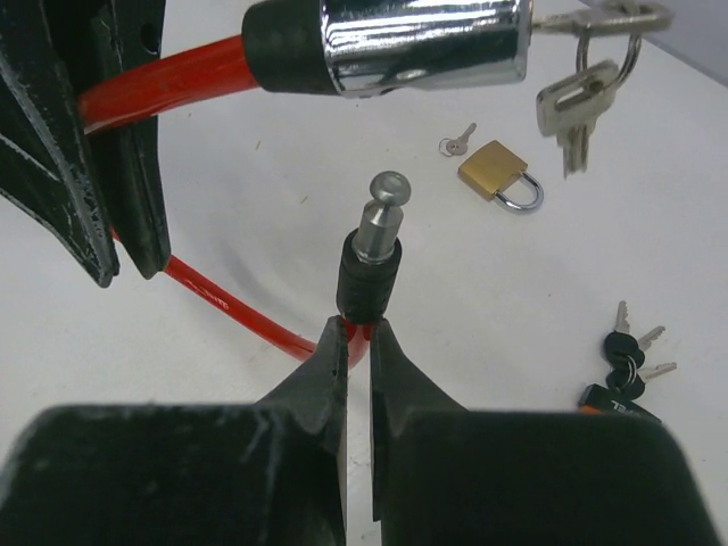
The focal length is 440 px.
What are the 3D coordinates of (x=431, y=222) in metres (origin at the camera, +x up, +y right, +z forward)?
(0.046, 0.056, 0.380)

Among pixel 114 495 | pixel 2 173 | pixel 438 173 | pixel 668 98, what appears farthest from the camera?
pixel 668 98

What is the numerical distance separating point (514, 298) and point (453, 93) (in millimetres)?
226

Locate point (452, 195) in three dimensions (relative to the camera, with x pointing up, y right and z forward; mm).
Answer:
(72, 76, 391)

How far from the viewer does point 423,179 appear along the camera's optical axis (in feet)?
1.313

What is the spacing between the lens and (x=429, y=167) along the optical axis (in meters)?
0.406

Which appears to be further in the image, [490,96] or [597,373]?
[490,96]

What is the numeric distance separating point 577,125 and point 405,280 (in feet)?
0.822

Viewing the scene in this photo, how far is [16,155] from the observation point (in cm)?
14.5

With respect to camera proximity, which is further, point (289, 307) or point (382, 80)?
point (289, 307)

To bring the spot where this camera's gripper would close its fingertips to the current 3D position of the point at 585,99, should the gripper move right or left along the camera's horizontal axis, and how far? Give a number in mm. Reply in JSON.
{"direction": "right", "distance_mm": 53}

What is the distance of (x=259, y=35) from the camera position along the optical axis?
0.098m

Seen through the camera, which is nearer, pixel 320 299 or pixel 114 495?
pixel 114 495

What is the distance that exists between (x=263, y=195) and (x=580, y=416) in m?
0.392

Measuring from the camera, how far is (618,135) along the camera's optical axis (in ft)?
1.352

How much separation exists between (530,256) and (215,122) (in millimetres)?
328

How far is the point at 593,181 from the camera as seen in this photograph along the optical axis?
1.282ft

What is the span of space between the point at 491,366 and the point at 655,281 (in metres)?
0.152

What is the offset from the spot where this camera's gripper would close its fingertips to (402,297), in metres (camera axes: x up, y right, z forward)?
(0.001, 0.030, 0.201)

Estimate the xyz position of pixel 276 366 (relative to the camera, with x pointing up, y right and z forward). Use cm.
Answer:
(-6.8, -6.6, 33.1)

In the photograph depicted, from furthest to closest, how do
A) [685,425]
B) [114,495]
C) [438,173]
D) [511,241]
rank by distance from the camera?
[438,173] → [511,241] → [685,425] → [114,495]

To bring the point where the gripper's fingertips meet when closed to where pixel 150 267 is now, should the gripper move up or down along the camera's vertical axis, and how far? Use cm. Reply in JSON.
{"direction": "up", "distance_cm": 2.1}

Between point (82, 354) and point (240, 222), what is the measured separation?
162mm

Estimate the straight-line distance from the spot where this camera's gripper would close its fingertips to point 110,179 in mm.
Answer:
105

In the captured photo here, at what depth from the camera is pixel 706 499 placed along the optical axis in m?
0.280

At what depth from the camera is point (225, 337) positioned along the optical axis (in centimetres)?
34.3

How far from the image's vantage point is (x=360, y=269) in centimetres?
12.1
